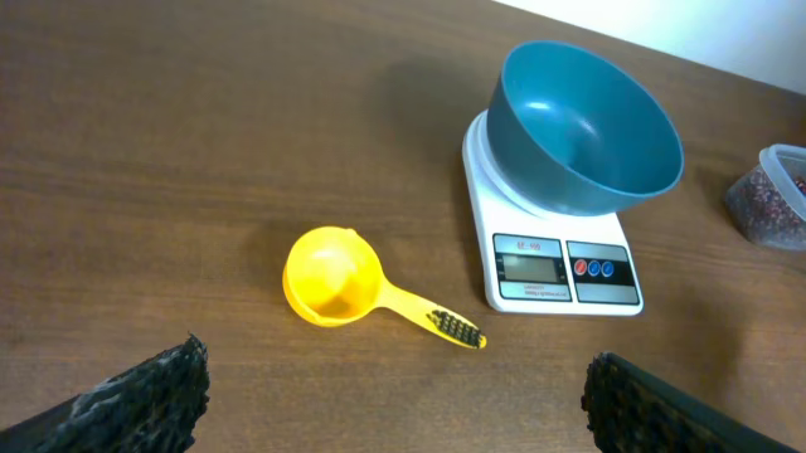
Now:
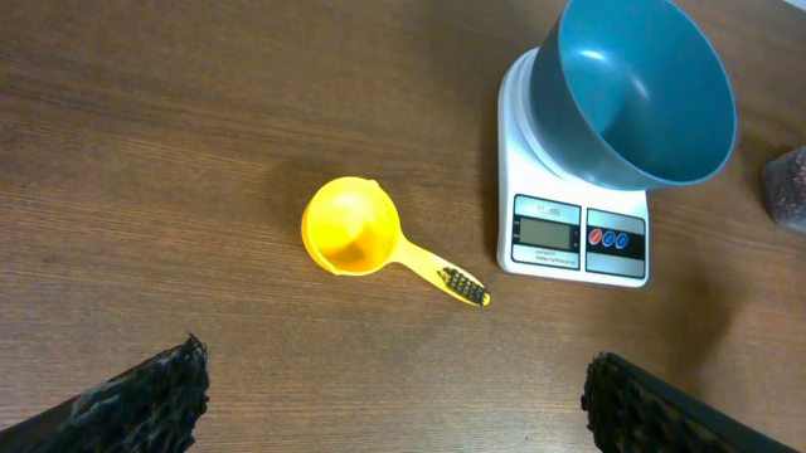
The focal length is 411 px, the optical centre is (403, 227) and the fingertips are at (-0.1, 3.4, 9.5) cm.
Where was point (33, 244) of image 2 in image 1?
[0, 326]
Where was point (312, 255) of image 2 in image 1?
[295, 308]
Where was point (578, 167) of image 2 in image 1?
[548, 199]
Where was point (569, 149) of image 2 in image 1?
[536, 182]
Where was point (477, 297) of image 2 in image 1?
[473, 340]
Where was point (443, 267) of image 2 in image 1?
[432, 310]
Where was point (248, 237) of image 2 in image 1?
[229, 299]
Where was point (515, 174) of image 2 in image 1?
[490, 215]
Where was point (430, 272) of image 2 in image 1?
[419, 315]
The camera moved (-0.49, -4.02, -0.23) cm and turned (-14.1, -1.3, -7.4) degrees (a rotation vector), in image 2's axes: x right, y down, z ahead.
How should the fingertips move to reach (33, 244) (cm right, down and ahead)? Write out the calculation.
Same point in image 1: (0, 326)
Lens distortion: small
Corrected for the turn = (0, 326) rotated by (14.1, 1.3, 7.4) degrees = (20, 172)
Shift in y = 172 - 244 = -72 px
Pixels from centre = 172 - 227 = -55 px
Depth = (focal length · move down - pixels from centre · move ahead) / shift = (411 · (-4.02) - (-55) · (-0.23)) / (-72) = (-1652.22 - 12.65) / (-72) = -1664.87 / (-72) = 23.1 cm
Right of the camera ≈ -21.1 cm
Down from the camera ≈ 1.0 cm
From the fingertips = (right, down, depth) - fingertips = (-21.1, 1.0, 23.1) - (-0.1, 3.4, 9.5) = (-21.0, -2.4, 13.6) cm
If I closed now, would that point be between the fingertips? no
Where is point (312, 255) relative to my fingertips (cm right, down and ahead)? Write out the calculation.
Same point in image 1: (295, 308)
Lens distortion: small
Corrected for the turn = (295, 308) rotated by (14.1, 1.3, 7.4) degrees = (303, 192)
Shift in y = 192 - 255 = -63 px
Pixels from centre = 192 - 227 = -35 px
Depth = (focal length · move down - pixels from centre · move ahead) / shift = (411 · (-4.02) - (-35) · (-0.23)) / (-63) = (-1652.22 - 8.05) / (-63) = -1660.27 / (-63) = 26.4 cm
Right of the camera = (x - centre x) · depth / focal length = (312 - 403) · 26.4 / 411 = -5.8 cm
Down from the camera = (y - centre y) · depth / focal length = (255 - 227) · 26.4 / 411 = 1.8 cm
From the fingertips = (right, down, depth) - fingertips = (-5.8, 1.8, 26.4) - (-0.1, 3.4, 9.5) = (-5.7, -1.6, 16.9) cm
If I closed now, would that point be between the fingertips? no
